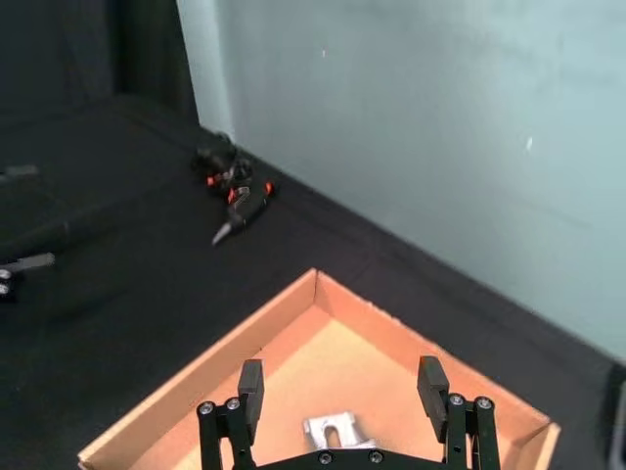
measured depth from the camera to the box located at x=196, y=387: 26 centimeters
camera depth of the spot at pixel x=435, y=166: 67 centimeters
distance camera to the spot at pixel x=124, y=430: 22 centimeters
